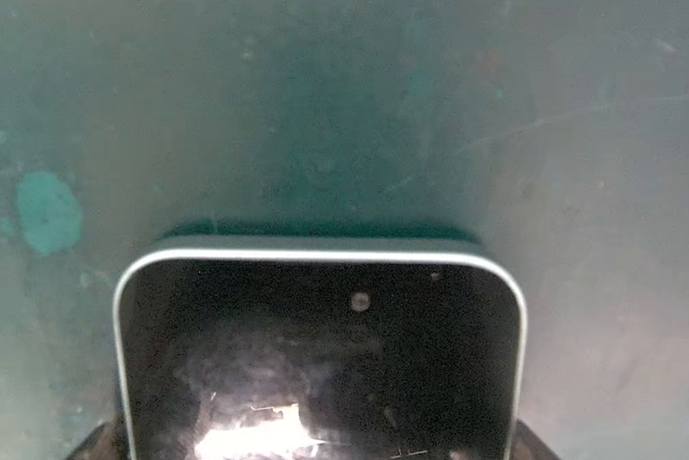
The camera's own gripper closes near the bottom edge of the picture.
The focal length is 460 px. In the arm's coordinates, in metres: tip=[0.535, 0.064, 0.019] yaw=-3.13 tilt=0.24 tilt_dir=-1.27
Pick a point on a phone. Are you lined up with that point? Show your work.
Phone: pixel (320, 364)
Where the gripper would land: (305, 450)
Error right in the picture: about 0.003 m
Error up in the picture: about 0.025 m
Picture right, in the arm's axes = (cos(yaw), sin(yaw)) = (cos(-3.13), sin(-3.13)) = (-1.000, -0.012)
Picture up, in the arm's axes = (-sin(yaw), cos(yaw)) = (0.012, -1.000)
Move = error right * picture right + error up * picture up = 0.003 * (-1.000, -0.012) + 0.025 * (0.012, -1.000) = (-0.003, -0.025) m
Goal = tip + move = (0.535, 0.064) + (-0.003, -0.025) = (0.532, 0.039) m
Distance to move = sqrt((-0.003)^2 + (-0.025)^2) = 0.025 m
Lined up (within 0.02 m)? 0.025 >= 0.02, so no
